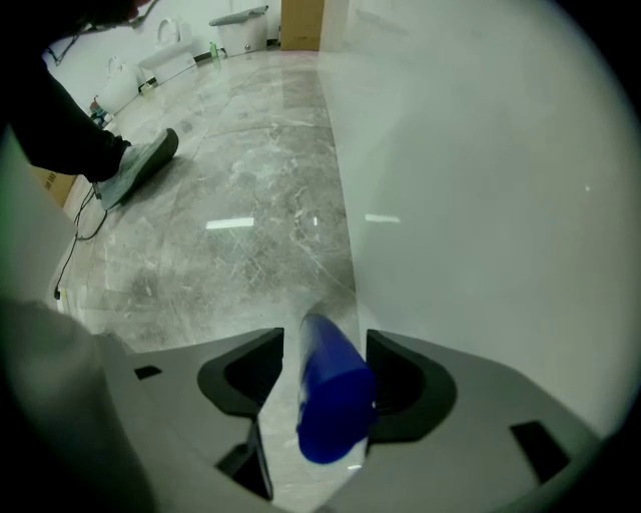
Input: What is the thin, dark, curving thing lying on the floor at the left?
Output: It is a cable.
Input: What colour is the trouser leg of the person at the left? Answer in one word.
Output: Black
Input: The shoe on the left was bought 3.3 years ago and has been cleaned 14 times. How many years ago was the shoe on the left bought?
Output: The shoe was bought 3.3 years ago.
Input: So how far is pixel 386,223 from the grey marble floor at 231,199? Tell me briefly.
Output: Straight line: 267 millimeters.
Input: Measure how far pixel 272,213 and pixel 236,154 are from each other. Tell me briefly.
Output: roughly 187 millimeters
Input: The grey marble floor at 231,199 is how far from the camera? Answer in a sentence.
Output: That's 250 millimeters.
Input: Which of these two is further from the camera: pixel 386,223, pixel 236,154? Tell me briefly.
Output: Looks like pixel 236,154.
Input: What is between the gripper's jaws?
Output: a blue cylindrical object
